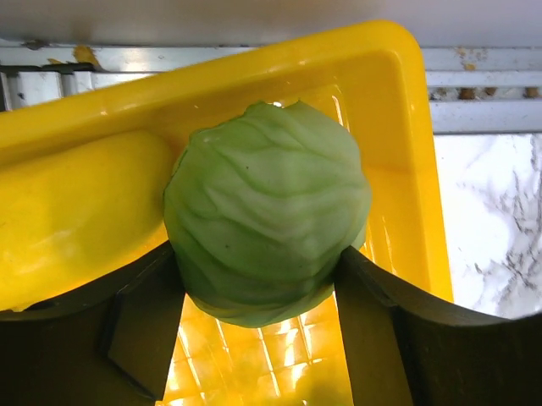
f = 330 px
- Is it the surface at column 179, row 264 or the surface at column 145, row 38 that's closer to the camera?
(A) the surface at column 179, row 264
(B) the surface at column 145, row 38
- (A) the surface at column 179, row 264
- How far away from the viewer does the surface at column 412, row 90 sit?
(A) 187 mm
(B) 132 mm
- (B) 132 mm
- Which one is closer to the lens, the surface at column 90, row 24 or the surface at column 282, row 357, in this image?
(A) the surface at column 282, row 357
(B) the surface at column 90, row 24
- (B) the surface at column 90, row 24
- What depth would a depth sensor at the camera report for the surface at column 1, row 157?
(A) 74 mm
(B) 131 mm
- (B) 131 mm
